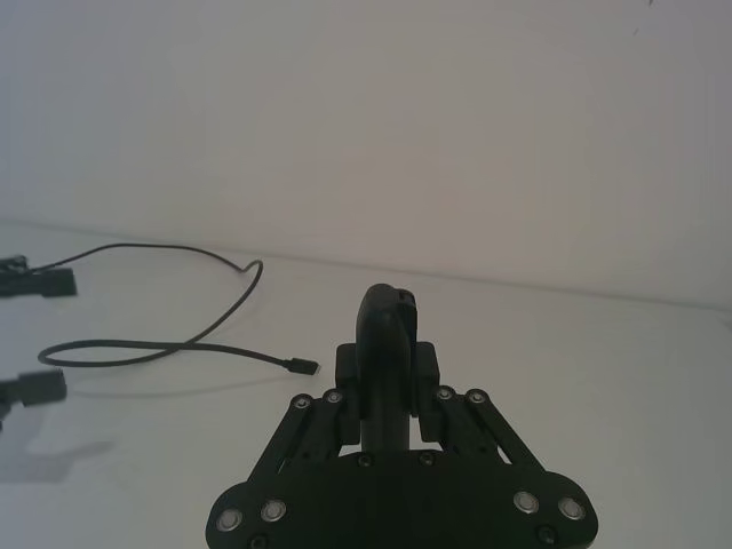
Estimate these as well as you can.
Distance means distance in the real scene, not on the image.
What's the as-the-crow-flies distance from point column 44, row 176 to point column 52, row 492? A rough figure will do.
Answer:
roughly 52 cm
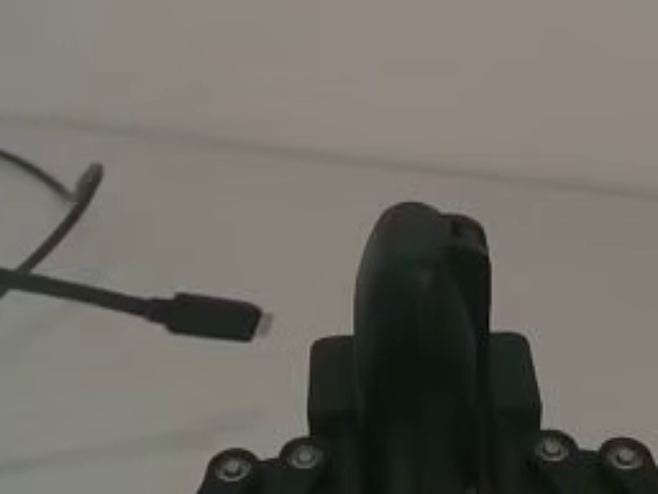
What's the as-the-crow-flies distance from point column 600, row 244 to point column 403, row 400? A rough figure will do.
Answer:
roughly 45 cm
